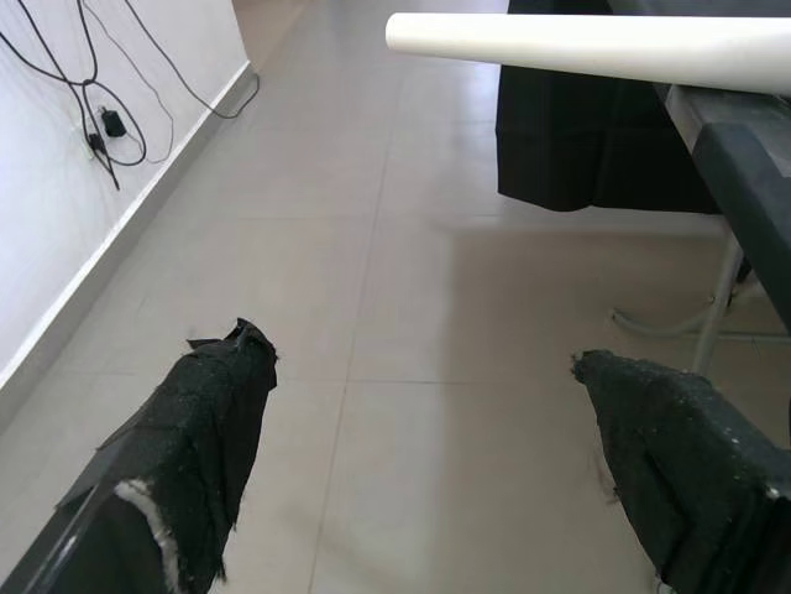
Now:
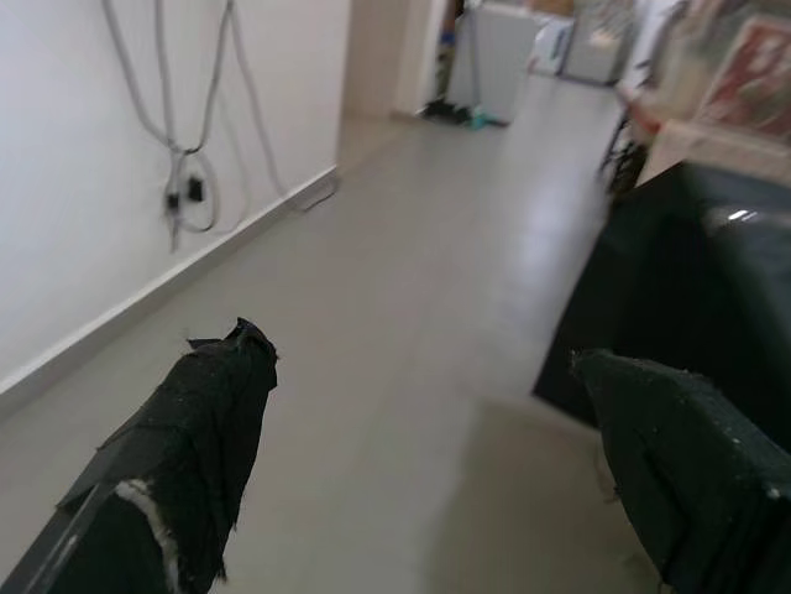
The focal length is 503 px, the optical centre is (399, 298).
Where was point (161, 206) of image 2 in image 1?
[86, 149]
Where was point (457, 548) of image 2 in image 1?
[461, 353]
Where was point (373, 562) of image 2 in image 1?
[392, 386]
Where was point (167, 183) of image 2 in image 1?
[83, 124]
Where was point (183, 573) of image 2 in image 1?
on the gripper
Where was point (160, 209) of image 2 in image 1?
[86, 153]
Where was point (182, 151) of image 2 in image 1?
[80, 84]
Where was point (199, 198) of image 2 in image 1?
[122, 131]
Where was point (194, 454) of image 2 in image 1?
on the gripper
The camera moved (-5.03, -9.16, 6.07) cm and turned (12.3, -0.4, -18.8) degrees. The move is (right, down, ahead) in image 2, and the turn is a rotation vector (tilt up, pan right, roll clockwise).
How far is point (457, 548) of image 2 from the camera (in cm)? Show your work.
Match in image 1: (461, 353)
Lens distortion: small
With the camera's turn undone = (461, 353) rotated by (-12.3, 0.4, 18.8) degrees = (427, 484)
Disparity in y = 484 - 548 = -64 px
Pixels from centre = 484 - 298 = 186 px
Depth = (focal length * move down - pixels from centre * move ahead) / disparity = (503 * (-9.16) - 186 * 6.07) / (-64) = (-4607.48 - 1129.02) / (-64) = -5736.5 / (-64) = 89.6 cm
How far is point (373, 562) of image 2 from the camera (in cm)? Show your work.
Match in image 1: (392, 386)
Lens distortion: small
With the camera's turn undone = (392, 386) rotated by (-12.3, 0.4, 18.8) degrees = (347, 494)
Disparity in y = 494 - 562 = -68 px
Pixels from centre = 494 - 298 = 196 px
Depth = (focal length * move down - pixels from centre * move ahead) / disparity = (503 * (-9.16) - 196 * 6.07) / (-68) = (-4607.48 - 1189.72) / (-68) = -5797.2 / (-68) = 85.3 cm
